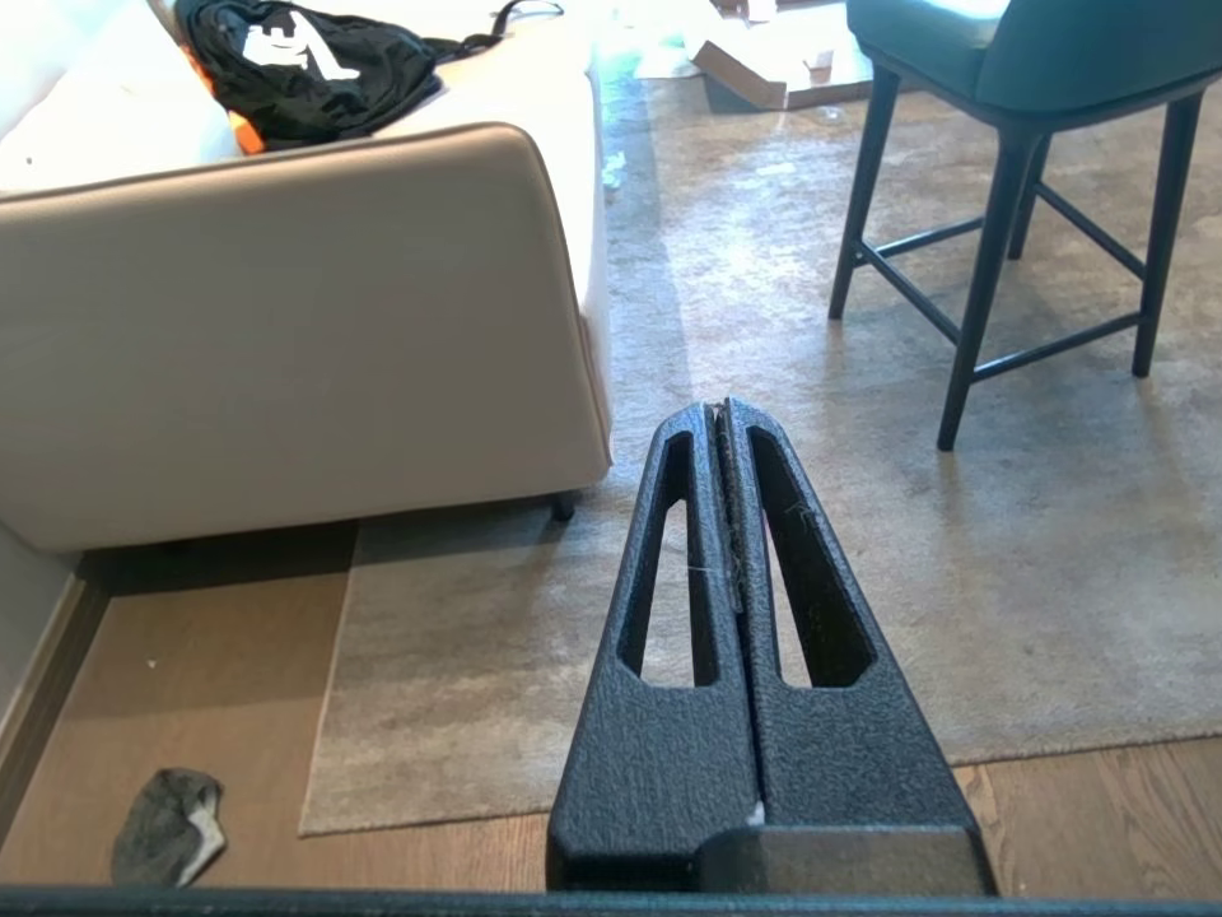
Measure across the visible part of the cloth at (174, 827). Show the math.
Real span ≈ 12.9 cm
Edge pixels: (123, 825), (224, 830)
Apparent span = sqrt((224 - 123)^2 + (830 - 825)^2) = 101 px
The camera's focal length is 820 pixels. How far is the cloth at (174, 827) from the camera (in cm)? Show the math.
Distance from the camera = focal length * real span / apparent span = 820 * 12.9 / 101 = 104.7 cm
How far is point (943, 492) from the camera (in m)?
1.254
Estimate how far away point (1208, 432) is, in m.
1.272
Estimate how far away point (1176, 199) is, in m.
1.152
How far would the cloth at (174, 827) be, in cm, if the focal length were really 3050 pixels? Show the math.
Distance from the camera = focal length * real span / apparent span = 3050 * 12.9 / 101 = 389.6 cm
